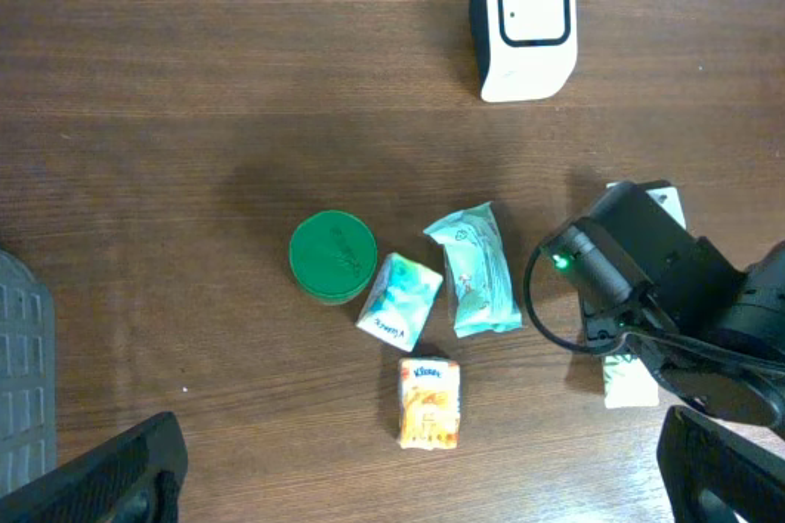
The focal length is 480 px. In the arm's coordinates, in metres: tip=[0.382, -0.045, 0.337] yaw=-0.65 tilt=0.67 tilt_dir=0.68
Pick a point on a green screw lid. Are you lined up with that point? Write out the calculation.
Green screw lid: pixel (333, 250)
Spot straight below the gripper: (351, 376)
Error right in the image ≈ -0.020 m
Error up in the image ≈ 0.095 m
Image right, in the arm's axes = (cos(yaw), sin(yaw)) = (cos(-0.65), sin(-0.65)) = (0.796, -0.605)
Image up, in the arm's axes = (-sin(yaw), cos(yaw)) = (0.605, 0.796)
Move = error right × image right + error up × image up = -0.020 × (0.796, -0.605) + 0.095 × (0.605, 0.796) = (0.042, 0.088) m
Goal = tip + move = (0.382, -0.045) + (0.042, 0.088) = (0.424, 0.043) m
Length of the move = √(0.042² + 0.088²) = 0.098 m
Lined up (within 0.02 m)? 0.098 ≥ 0.02, so no
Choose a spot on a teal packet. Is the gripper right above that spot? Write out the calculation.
Teal packet: pixel (464, 231)
Spot straight below the gripper: (351, 376)
Error right in the image ≈ 0.093 m
Error up in the image ≈ 0.127 m
Image right, in the arm's axes = (cos(yaw), sin(yaw)) = (cos(-0.65), sin(-0.65)) = (0.796, -0.605)
Image up, in the arm's axes = (-sin(yaw), cos(yaw)) = (0.605, 0.796)
Move = error right × image right + error up × image up = 0.093 × (0.796, -0.605) + 0.127 × (0.605, 0.796) = (0.151, 0.045) m
Goal = tip + move = (0.382, -0.045) + (0.151, 0.045) = (0.533, 0.000) m
Length of the move = √(0.151² + 0.045²) = 0.158 m
Lined up (within 0.02 m)? 0.158 ≥ 0.02, so no
